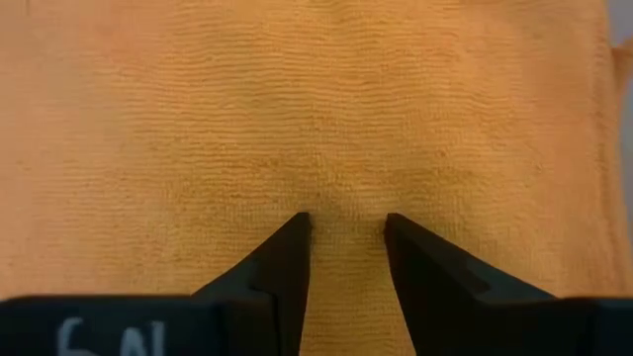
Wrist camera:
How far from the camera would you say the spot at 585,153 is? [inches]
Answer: It's roughly 4.5 inches from the lens.
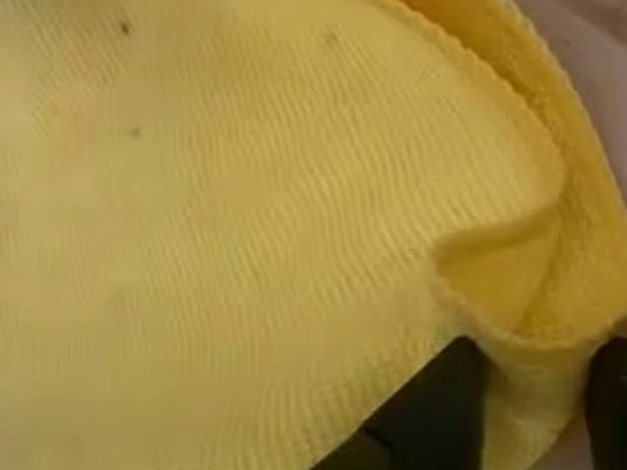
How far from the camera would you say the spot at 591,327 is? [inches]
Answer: It's roughly 3.9 inches from the lens.
